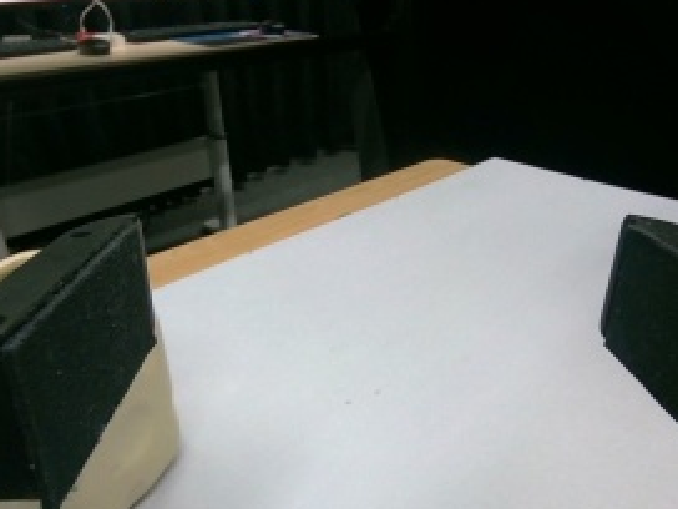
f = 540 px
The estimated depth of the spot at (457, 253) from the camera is 49 cm.
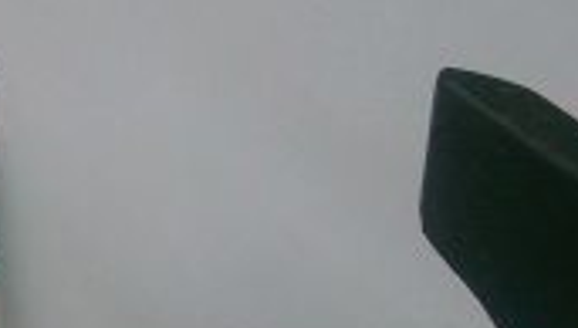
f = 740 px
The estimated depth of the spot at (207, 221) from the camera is 24 cm.
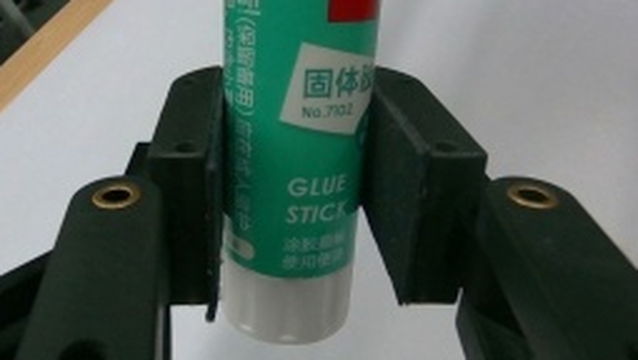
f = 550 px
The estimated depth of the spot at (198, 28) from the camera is 35 cm.
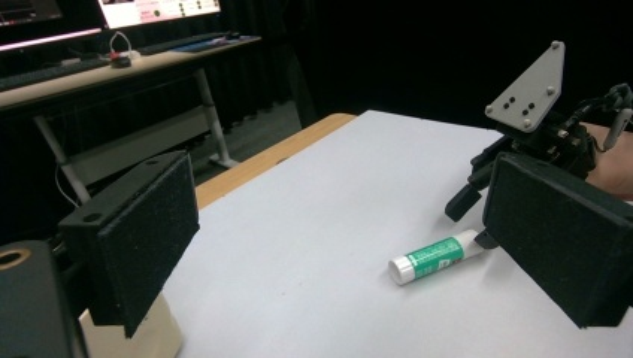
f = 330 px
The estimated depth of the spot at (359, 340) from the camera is 27 cm.
